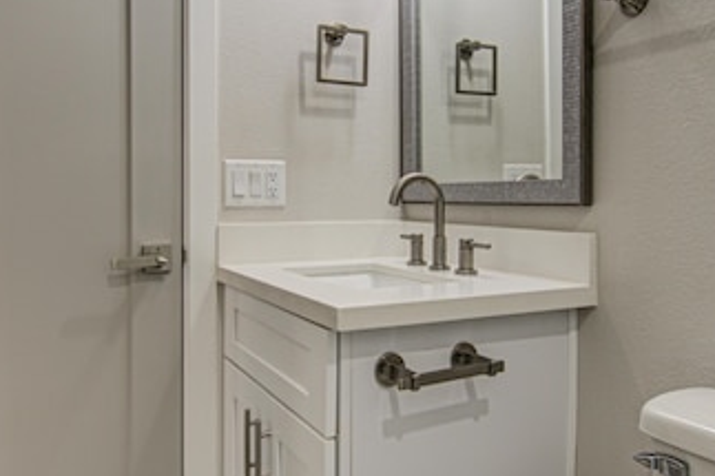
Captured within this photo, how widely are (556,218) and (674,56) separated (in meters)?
0.40

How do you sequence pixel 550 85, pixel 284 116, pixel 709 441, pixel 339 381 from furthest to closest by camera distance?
pixel 284 116 > pixel 550 85 > pixel 339 381 > pixel 709 441

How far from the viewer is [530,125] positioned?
1.30 metres

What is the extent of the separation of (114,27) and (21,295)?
651 mm

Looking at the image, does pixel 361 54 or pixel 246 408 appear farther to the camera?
pixel 361 54

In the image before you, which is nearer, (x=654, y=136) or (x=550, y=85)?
(x=654, y=136)

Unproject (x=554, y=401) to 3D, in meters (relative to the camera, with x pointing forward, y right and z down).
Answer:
(1.20, 0.38, 0.31)

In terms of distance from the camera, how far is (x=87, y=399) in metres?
1.37

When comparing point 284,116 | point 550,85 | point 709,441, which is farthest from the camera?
point 284,116

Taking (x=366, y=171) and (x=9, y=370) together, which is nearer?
(x=9, y=370)

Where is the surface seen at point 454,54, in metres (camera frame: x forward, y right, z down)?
(1.51, 0.26, -0.49)

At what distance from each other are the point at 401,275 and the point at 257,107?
0.57 meters

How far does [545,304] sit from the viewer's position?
3.71 ft

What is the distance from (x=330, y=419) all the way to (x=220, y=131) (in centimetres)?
80

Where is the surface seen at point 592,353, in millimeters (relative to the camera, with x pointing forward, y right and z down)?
(1200, 458, 218)

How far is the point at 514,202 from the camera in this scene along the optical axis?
1351 millimetres

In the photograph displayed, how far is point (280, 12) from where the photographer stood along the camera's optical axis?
150 cm

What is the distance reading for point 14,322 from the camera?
1.29 metres

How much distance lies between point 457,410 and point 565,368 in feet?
0.90

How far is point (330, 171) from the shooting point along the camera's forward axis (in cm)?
162

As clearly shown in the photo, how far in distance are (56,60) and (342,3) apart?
2.52 ft

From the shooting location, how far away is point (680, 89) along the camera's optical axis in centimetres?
100

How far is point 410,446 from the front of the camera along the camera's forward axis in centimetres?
105
